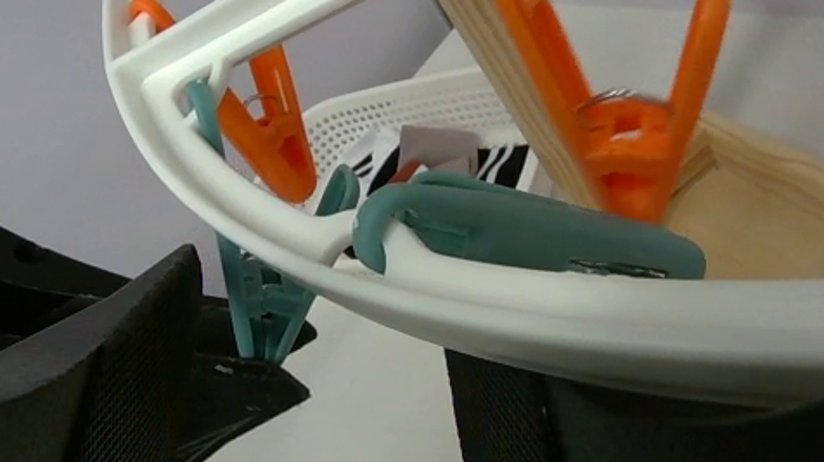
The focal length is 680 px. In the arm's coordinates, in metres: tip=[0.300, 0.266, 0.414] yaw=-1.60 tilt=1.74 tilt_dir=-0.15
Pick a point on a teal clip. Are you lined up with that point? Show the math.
Teal clip: at (520, 241)
Where the gripper would land, going straight down: (320, 257)
Gap right in the image ≈ 0.046 m
Gap up in the image ≈ -0.033 m (measured parallel to the ground, though from here the point appears above the landing spot)
Image right, in the arm's axes = (cos(yaw), sin(yaw)) = (cos(-1.60), sin(-1.60)) = (-0.029, -1.000)
Image up, in the arm's axes = (-sin(yaw), cos(yaw)) = (1.000, -0.029)
Move = gap right × image right + gap up × image up = 0.046 × (-0.029, -1.000) + (-0.033) × (1.000, -0.029) = (-0.034, -0.045) m
Target = tip + move = (0.300, 0.266) + (-0.034, -0.045) = (0.266, 0.221) m
Distance to move = √((-0.034)² + (-0.045)²) = 0.056 m
Lined up (within 0.02 m)? 0.056 ≥ 0.02, so no
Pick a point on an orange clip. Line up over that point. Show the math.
Orange clip: at (270, 141)
Where the gripper would land, going straight down: (320, 257)
Gap right in the image ≈ 0.005 m (measured parallel to the ground, though from here the point appears left of the landing spot)
Gap up in the image ≈ 0.011 m
Image right, in the arm's axes = (cos(yaw), sin(yaw)) = (cos(-1.60), sin(-1.60)) = (-0.029, -1.000)
Image up, in the arm's axes = (-sin(yaw), cos(yaw)) = (1.000, -0.029)
Move = gap right × image right + gap up × image up = 0.005 × (-0.029, -1.000) + 0.011 × (1.000, -0.029) = (0.011, -0.005) m
Target = tip + move = (0.300, 0.266) + (0.011, -0.005) = (0.311, 0.261) m
Distance to move = √(0.011² + (-0.005)²) = 0.012 m
Lined up already (within 0.02 m)? 0.012 < 0.02, so yes
